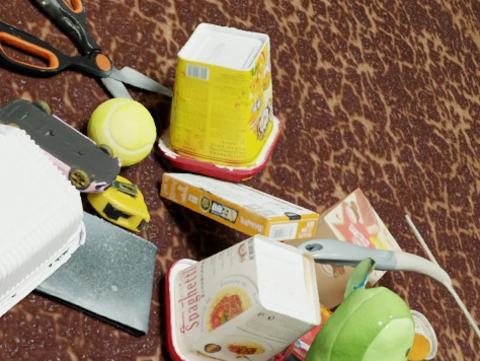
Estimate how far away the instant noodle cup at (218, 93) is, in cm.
94.7
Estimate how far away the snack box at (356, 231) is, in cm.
105.2
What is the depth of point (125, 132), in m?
0.864
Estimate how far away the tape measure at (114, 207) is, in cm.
87.4
